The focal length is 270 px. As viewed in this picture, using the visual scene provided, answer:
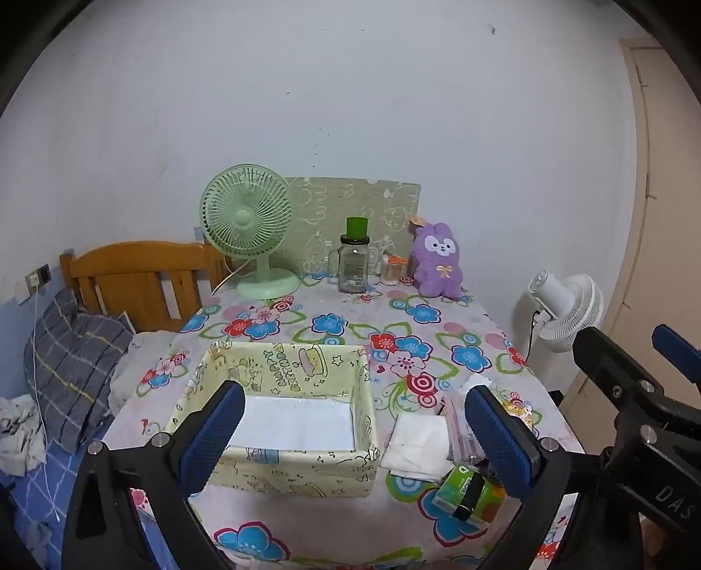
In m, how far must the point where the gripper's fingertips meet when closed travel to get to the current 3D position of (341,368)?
0.208

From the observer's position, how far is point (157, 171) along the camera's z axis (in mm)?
619

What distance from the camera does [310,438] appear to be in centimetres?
30.1

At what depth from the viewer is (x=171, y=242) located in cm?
72.2

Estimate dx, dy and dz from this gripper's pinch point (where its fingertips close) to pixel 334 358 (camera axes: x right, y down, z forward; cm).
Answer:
(-2.3, 2.9, 19.8)

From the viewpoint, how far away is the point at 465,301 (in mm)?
684

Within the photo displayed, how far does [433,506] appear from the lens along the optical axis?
0.227 metres

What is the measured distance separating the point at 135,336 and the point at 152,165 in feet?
1.805

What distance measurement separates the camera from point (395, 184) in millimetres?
704

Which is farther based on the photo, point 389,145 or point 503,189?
point 503,189

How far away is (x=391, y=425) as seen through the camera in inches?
13.20

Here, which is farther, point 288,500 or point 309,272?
point 309,272

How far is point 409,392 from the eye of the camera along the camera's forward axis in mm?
392

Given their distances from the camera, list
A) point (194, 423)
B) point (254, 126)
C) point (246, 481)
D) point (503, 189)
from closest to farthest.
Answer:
point (194, 423), point (246, 481), point (254, 126), point (503, 189)

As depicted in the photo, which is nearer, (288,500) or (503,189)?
(288,500)

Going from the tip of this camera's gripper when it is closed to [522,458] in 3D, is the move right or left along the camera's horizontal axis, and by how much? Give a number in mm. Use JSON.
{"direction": "right", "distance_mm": 50}

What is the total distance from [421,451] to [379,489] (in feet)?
0.214

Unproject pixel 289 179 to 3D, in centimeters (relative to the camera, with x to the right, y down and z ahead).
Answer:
(-17.8, -35.6, 68.6)

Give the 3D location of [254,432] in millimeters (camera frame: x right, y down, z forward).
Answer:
(-125, 160, 300)

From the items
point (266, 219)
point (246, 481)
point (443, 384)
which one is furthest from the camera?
point (266, 219)

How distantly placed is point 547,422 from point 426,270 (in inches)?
18.88

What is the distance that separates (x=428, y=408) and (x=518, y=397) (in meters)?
0.168

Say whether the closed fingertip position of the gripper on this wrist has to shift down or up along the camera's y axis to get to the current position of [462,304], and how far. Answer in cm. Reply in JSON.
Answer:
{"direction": "up", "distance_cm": 4.2}

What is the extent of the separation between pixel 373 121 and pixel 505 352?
26.25 inches

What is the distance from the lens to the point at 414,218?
0.737 meters

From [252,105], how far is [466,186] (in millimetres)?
674

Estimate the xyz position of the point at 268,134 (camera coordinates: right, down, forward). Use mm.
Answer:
(-238, -482, 616)
